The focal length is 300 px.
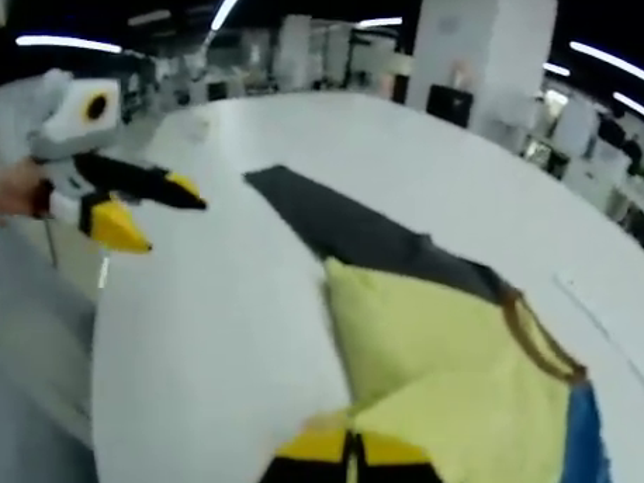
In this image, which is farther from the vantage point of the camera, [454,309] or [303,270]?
[303,270]

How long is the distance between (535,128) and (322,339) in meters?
2.688

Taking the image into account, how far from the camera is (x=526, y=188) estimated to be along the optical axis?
0.632 meters

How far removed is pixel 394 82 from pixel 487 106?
4.624 feet

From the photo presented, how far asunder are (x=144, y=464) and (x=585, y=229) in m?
0.873

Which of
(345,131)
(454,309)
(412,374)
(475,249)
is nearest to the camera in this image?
(412,374)

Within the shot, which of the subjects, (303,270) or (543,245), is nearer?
(303,270)

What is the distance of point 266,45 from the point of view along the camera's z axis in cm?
457.1

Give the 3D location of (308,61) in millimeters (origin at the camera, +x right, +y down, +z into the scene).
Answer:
(-324, -3486, 4879)

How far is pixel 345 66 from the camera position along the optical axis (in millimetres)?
5098

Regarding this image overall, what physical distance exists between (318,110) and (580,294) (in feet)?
3.487

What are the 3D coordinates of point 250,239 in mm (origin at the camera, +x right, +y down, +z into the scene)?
(-89, -4, 362)

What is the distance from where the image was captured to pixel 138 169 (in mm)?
228

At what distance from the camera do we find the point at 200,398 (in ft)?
0.630

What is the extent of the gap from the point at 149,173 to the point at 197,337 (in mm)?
156

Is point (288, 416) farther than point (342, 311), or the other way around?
point (342, 311)

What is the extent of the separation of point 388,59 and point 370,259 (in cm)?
549.1

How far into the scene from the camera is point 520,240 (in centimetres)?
40.8

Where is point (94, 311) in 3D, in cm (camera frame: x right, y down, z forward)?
(-25.9, 6.4, 25.4)

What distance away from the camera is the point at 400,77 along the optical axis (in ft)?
10.305

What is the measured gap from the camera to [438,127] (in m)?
1.074

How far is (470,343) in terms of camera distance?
23.8 cm

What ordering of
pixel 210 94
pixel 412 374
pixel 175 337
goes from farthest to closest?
pixel 210 94, pixel 175 337, pixel 412 374
